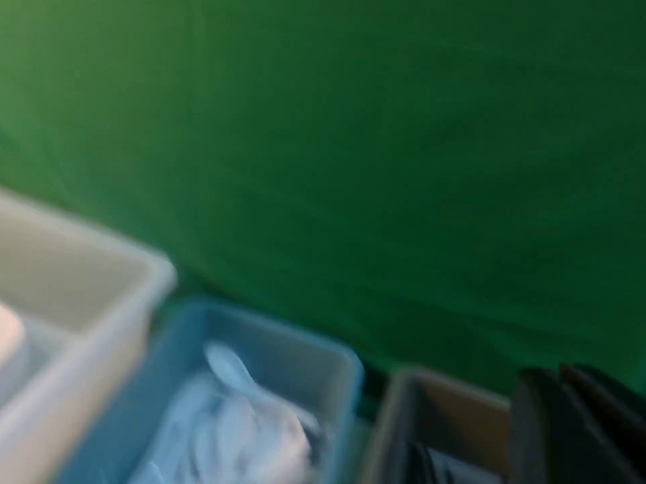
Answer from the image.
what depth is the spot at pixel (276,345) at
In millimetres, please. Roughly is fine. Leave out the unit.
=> 745
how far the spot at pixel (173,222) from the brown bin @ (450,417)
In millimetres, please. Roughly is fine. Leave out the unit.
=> 400
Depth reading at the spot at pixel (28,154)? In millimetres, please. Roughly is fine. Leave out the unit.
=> 737
